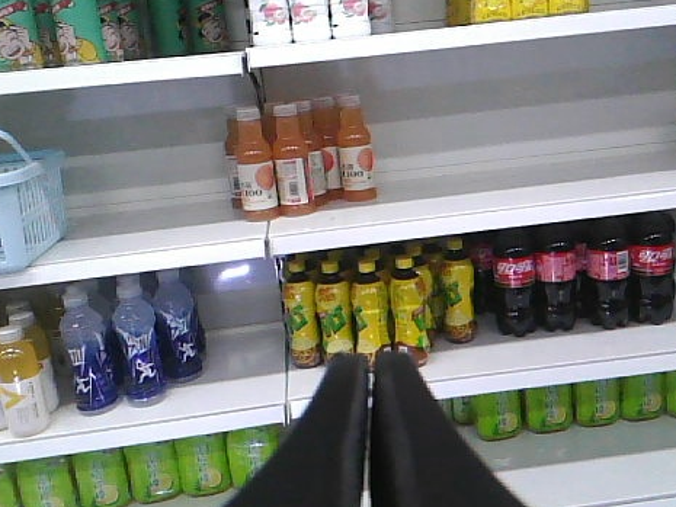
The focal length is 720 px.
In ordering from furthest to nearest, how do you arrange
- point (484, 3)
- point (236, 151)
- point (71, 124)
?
point (71, 124) → point (236, 151) → point (484, 3)

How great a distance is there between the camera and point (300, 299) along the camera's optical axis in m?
1.320

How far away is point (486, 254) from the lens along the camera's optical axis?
4.545 feet

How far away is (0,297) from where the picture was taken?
1.327 m

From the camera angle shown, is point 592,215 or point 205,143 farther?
point 205,143

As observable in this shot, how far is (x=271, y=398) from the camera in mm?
1277

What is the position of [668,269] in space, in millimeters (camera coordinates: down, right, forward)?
(31, 621, 1340)

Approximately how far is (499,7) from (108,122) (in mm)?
778

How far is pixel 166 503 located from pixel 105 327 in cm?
39.2

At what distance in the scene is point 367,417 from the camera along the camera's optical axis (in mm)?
97

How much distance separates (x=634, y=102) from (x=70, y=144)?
1.150 m

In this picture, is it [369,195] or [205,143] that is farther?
[205,143]

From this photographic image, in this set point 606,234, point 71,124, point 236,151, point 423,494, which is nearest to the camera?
point 423,494

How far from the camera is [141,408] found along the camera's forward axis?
50.83 inches

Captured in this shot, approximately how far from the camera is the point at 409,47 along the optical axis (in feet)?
3.518

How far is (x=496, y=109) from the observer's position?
4.818ft

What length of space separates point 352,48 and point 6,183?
53.9cm

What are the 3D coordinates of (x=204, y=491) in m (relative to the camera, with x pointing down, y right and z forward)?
(0.468, -0.262, 1.453)

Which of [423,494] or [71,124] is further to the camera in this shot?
[71,124]

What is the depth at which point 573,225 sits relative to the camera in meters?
1.372

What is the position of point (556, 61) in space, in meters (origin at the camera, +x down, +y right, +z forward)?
(-0.393, 0.445, 1.446)

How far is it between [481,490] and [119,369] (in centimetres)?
134.2

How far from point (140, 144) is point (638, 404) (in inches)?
45.16
